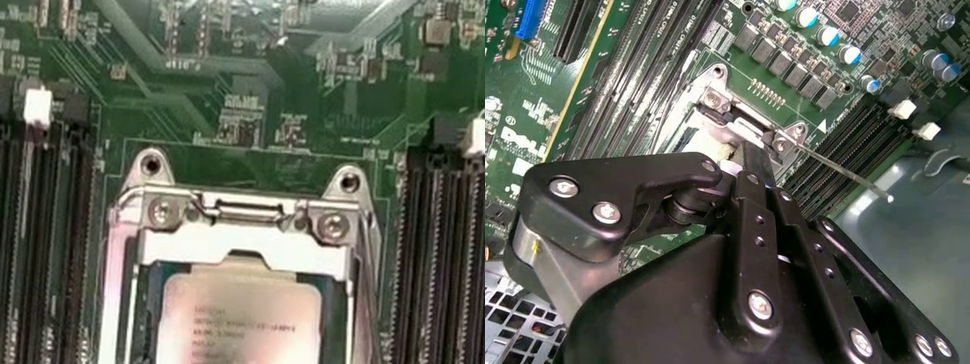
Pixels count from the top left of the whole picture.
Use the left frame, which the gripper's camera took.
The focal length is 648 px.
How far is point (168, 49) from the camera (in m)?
0.184
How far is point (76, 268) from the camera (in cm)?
18.1
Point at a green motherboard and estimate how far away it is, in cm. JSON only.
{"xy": [195, 22], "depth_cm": 18.4}
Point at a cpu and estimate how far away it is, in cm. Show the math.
Pixel: (236, 343)
Edges: (158, 333), (319, 345)
Apparent span = √((319 − 158)² + (345 − 333)²) = 161 px
Actual span ≈ 4.4 cm
Depth = focal length × actual span ÷ apparent span = 648 × 4.4 ÷ 161 = 17.7 cm
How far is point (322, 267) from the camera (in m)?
0.176
